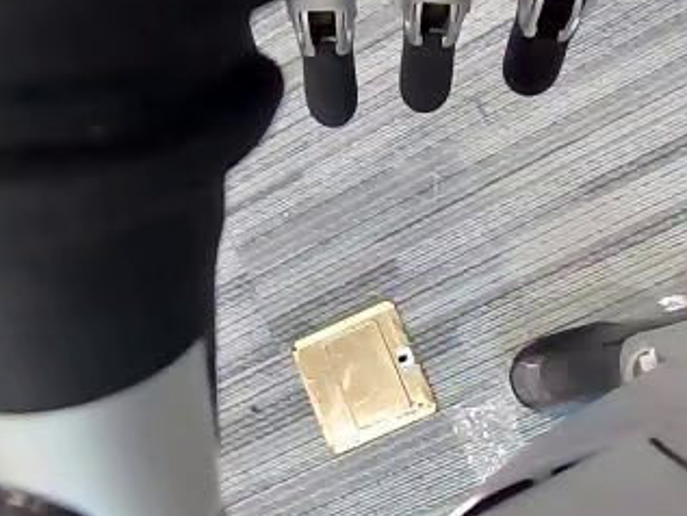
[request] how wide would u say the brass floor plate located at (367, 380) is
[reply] 11.3 cm
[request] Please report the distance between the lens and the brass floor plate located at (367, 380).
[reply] 63.0 cm
